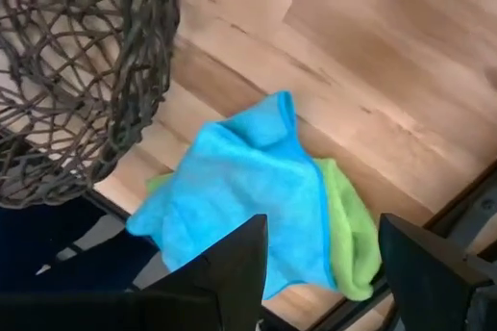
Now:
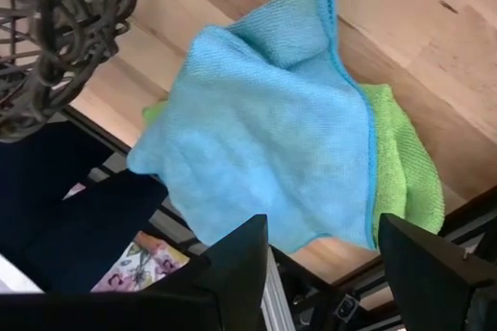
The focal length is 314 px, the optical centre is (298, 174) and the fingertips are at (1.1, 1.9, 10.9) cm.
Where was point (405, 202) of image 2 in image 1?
[352, 244]
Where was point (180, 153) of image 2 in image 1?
[178, 214]
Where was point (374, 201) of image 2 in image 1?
[329, 244]
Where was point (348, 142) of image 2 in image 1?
[306, 200]
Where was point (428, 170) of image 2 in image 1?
[366, 218]
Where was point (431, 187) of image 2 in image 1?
[370, 231]
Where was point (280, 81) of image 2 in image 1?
[257, 158]
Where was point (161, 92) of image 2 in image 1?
[163, 168]
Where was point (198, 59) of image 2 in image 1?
[201, 144]
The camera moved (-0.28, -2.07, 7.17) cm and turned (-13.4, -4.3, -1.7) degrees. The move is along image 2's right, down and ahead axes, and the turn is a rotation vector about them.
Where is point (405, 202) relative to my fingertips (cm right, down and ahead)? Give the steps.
Match in image 1: (352, 244)
Lens distortion: small
Corrected for the turn = (352, 244) rotated by (13.4, 4.3, 1.7) degrees = (374, 172)
Shift in x = 374 − 405 = -31 px
Pixels from centre = 374 − 298 = 76 px
Depth = (focal length × move right − pixels from centre × move ahead) / shift = (314 × (-0.28) − 76 × 7.17) / (-31) = (-87.92 − 544.92) / (-31) = -632.84 / (-31) = 20.4 cm
Right of the camera = (x − centre x) × depth / focal length = (405 − 298) × 20.4 / 314 = 7.0 cm
Down from the camera = (y − centre y) × depth / focal length = (202 − 174) × 20.4 / 314 = 1.8 cm
From the fingertips = (right, down, depth) − fingertips = (7.0, 1.8, 20.4) − (1.1, 1.9, 10.9) = (5.9, -0.1, 9.5) cm
If I closed now, would that point be between the fingertips? no
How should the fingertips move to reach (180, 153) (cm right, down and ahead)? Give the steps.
Match in image 1: (178, 214)
Lens distortion: small
Corrected for the turn = (178, 214) rotated by (13.4, 4.3, 1.7) degrees = (204, 137)
Shift in x = 204 − 180 = 24 px
Pixels from centre = 204 − 298 = -94 px
Depth = (focal length × move right − pixels from centre × move ahead) / shift = (314 × (-0.28) − (-94) × 7.17) / 24 = (-87.92 − (-673.98)) / 24 = 586.06 / 24 = 24.4 cm
Right of the camera = (x − centre x) × depth / focal length = (180 − 298) × 24.4 / 314 = -9.2 cm
Down from the camera = (y − centre y) × depth / focal length = (153 − 174) × 24.4 / 314 = -1.6 cm
From the fingertips = (right, down, depth) − fingertips = (-9.2, -1.6, 24.4) − (1.1, 1.9, 10.9) = (-10.3, -3.5, 13.5) cm
If I closed now, would that point be between the fingertips? no
